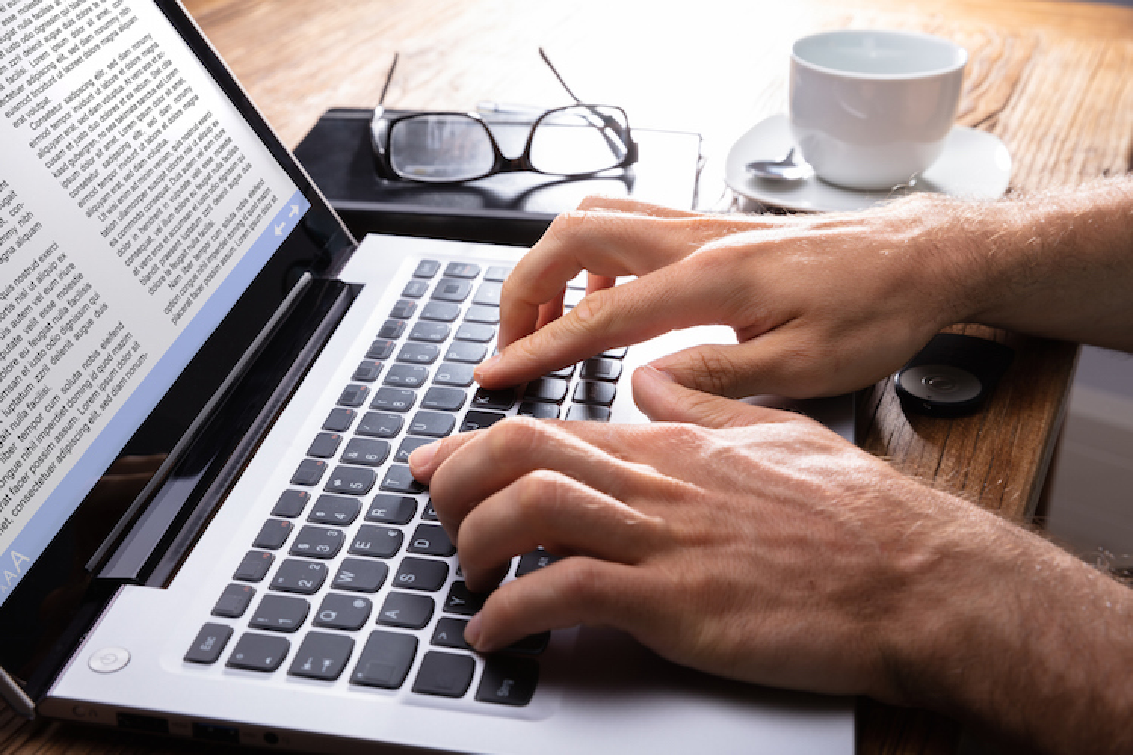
The estimated width of the white coffee cup at x=873, y=103 is 0.09 m.
In this image, the depth of the white saucer at x=811, y=194 is roughly 0.68 m.
As far as I can tell, the black tablet case at x=482, y=197 is 0.68 m from the camera.
Between the black tablet case at x=482, y=197 and the white saucer at x=811, y=194, the one that would be longer end to end is the black tablet case.
Taking its longest dimension, the eyeglasses at x=479, y=145 measure about 0.15 m.
